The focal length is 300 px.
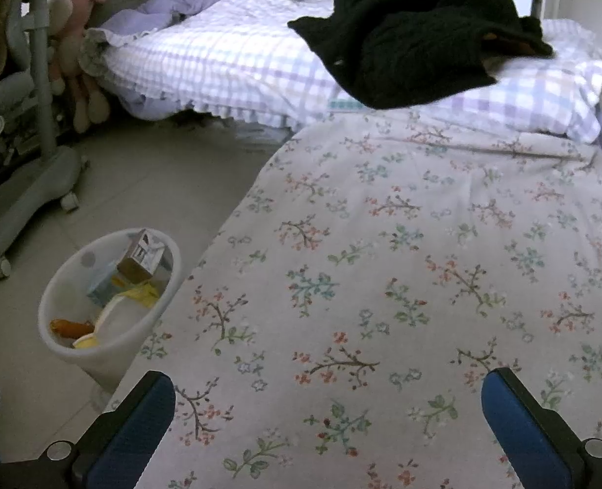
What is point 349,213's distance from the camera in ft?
1.192

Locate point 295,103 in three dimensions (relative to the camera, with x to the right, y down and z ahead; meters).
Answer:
(-0.015, -0.274, 0.632)

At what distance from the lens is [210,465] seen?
18.8 centimetres

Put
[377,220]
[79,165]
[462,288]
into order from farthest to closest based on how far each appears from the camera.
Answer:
[79,165] > [377,220] > [462,288]

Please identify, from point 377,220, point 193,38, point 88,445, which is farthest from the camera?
point 193,38

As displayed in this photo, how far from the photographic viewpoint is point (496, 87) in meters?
0.373

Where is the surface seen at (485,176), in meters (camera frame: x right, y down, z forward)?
(0.227, -0.088, 0.379)

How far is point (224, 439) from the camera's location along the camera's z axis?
0.665 feet

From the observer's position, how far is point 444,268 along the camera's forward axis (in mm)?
296

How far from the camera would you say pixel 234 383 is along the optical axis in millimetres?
235

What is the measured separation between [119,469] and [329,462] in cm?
15.9

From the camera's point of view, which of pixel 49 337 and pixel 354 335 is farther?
pixel 49 337

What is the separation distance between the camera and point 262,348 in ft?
0.838

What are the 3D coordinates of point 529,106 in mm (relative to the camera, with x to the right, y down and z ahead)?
(289, -184, 347)

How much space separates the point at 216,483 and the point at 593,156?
587 millimetres

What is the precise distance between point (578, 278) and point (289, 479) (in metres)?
0.318

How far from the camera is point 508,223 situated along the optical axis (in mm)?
324

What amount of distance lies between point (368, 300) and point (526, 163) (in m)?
0.303

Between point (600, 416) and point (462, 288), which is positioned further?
point (462, 288)

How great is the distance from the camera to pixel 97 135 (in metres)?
1.478

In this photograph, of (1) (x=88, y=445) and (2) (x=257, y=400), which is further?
(2) (x=257, y=400)

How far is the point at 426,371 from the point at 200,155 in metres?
1.140

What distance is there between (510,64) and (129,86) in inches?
47.01
